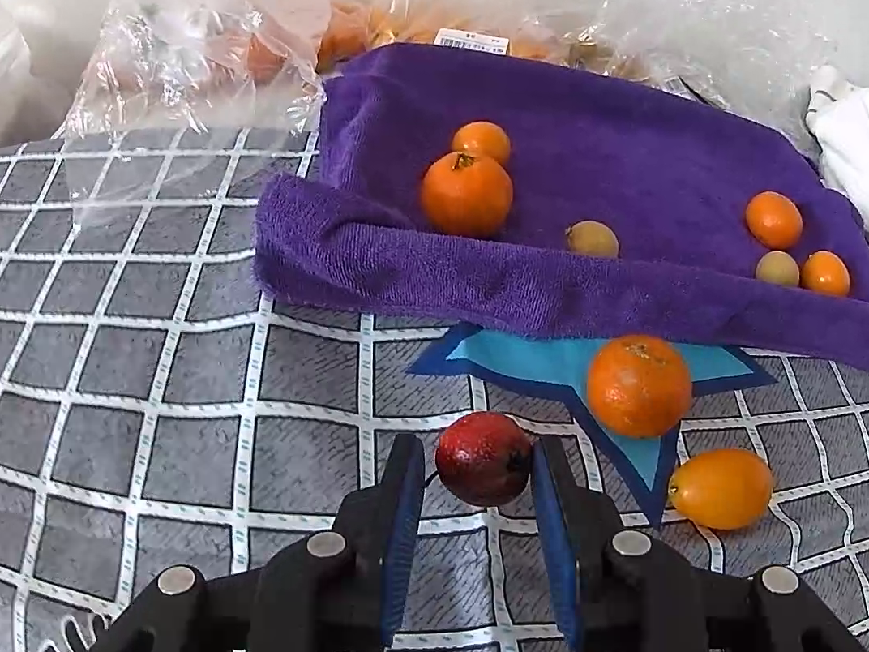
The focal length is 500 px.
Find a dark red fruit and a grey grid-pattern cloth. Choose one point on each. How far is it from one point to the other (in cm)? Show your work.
Dark red fruit: at (481, 453), depth ≈ 12.1 cm
Grey grid-pattern cloth: at (94, 409), depth ≈ 14.9 cm
Offset across the image ≈ 14.8 cm
Depth offset = 14.9 - 12.1 = 2.8 cm
Total distance = √(offset across the image² + depth offset²) = √(14.8² + 2.8²) = 15.1 cm
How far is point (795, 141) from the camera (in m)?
0.414
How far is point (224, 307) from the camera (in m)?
0.189
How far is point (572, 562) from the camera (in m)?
0.073
